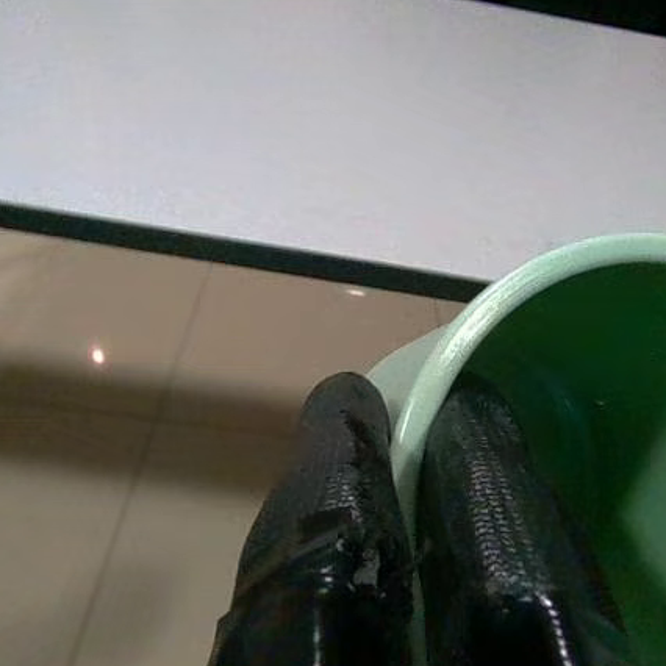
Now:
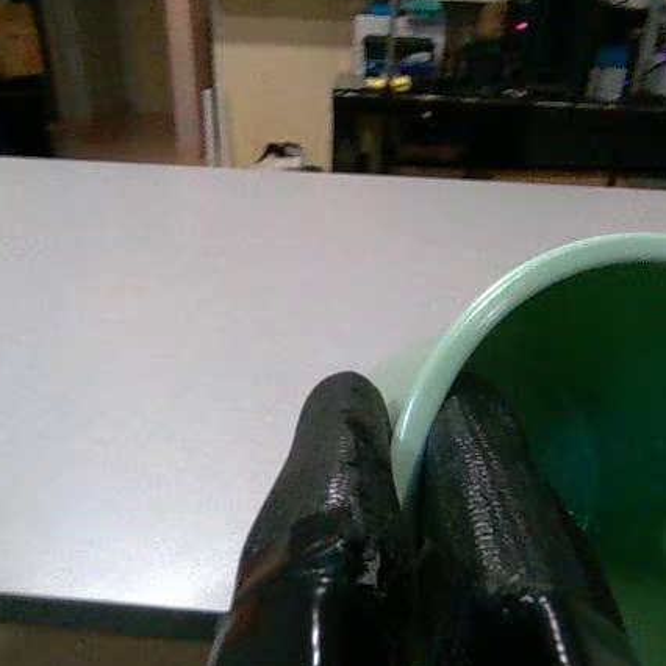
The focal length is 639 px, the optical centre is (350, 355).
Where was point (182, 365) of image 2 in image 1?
[215, 108]
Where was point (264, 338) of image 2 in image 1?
[282, 98]
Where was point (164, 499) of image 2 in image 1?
[222, 191]
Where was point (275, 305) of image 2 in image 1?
[288, 75]
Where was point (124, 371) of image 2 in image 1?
[166, 106]
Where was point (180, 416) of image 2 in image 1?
[222, 142]
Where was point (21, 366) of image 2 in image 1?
[74, 91]
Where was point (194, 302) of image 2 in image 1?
[215, 63]
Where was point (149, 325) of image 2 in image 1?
[179, 76]
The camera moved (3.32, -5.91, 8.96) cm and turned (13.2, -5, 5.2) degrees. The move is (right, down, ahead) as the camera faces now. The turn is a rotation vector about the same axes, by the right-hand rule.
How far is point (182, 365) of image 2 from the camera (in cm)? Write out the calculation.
In image 1: (215, 108)
Lens distortion: small
With the camera's turn undone = (215, 108) rotated by (-13.2, 5, -5.2) degrees = (265, 278)
Shift in y = 278 - 365 = -87 px
Pixels from centre = 278 - 355 = -77 px
Depth = (focal length * move down - pixels from centre * move ahead) / shift = (639 * (-5.91) - (-77) * 8.96) / (-87) = (-3776.49 - (-689.92)) / (-87) = -3086.57 / (-87) = 35.5 cm
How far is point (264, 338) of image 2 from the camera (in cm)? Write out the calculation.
In image 1: (282, 98)
Lens distortion: small
With the camera's turn undone = (282, 98) rotated by (-13.2, 5, -5.2) degrees = (326, 262)
Shift in y = 262 - 338 = -76 px
Pixels from centre = 262 - 355 = -93 px
Depth = (focal length * move down - pixels from centre * move ahead) / shift = (639 * (-5.91) - (-93) * 8.96) / (-76) = (-3776.49 - (-833.28)) / (-76) = -2943.21 / (-76) = 38.7 cm
